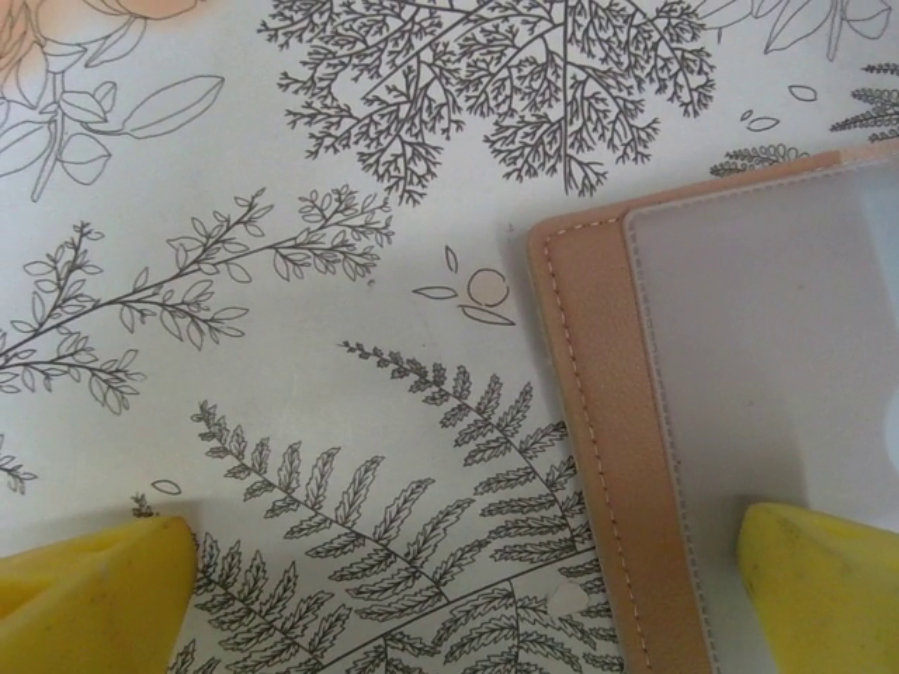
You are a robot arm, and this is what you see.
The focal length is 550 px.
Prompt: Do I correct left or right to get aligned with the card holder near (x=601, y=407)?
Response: Right.

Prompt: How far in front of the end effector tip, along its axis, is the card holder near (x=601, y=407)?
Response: About 0.5 inches.

